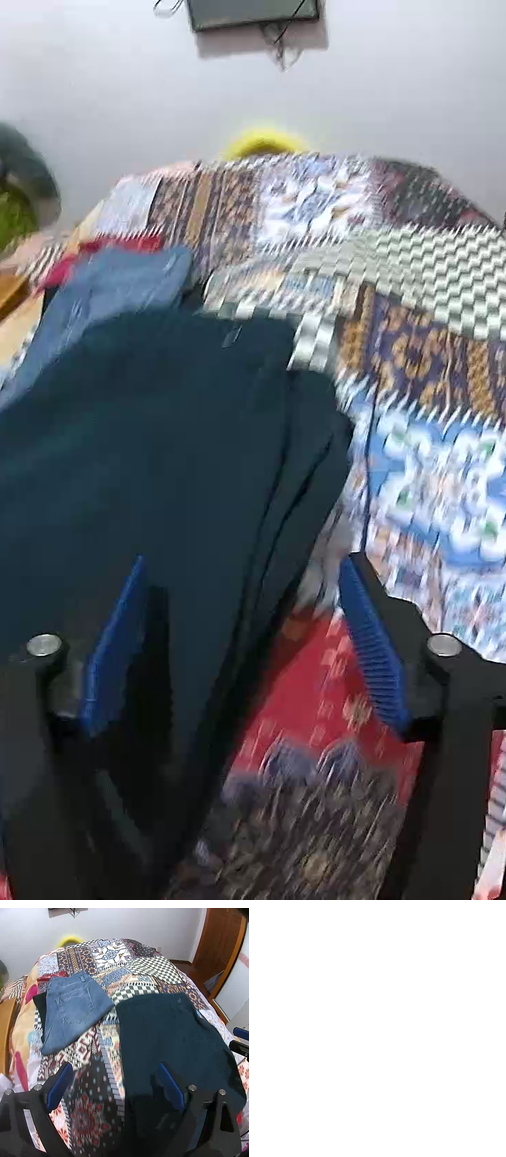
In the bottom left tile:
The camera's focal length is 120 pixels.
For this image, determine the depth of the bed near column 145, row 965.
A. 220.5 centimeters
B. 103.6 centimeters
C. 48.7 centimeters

C

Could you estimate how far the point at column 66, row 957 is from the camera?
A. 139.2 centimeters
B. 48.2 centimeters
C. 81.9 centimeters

B

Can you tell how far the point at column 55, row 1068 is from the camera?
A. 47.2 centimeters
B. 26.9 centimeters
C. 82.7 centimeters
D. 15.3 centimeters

B

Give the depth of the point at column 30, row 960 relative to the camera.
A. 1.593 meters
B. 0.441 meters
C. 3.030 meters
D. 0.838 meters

D

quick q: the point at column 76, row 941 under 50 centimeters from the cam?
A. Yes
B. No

B

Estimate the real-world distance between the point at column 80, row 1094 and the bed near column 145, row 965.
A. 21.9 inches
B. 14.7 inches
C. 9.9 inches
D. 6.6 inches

A

